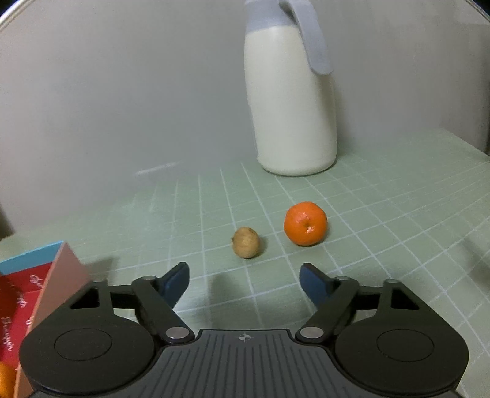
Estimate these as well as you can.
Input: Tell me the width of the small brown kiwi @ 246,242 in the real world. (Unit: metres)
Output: approx. 0.025 metres
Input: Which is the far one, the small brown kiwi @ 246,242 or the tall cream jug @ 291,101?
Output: the tall cream jug
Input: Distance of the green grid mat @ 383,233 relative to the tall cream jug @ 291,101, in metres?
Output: approx. 0.179 metres
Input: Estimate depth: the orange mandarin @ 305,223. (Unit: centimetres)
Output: approx. 18.1 centimetres
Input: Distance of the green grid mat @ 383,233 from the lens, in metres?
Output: approx. 0.189 metres
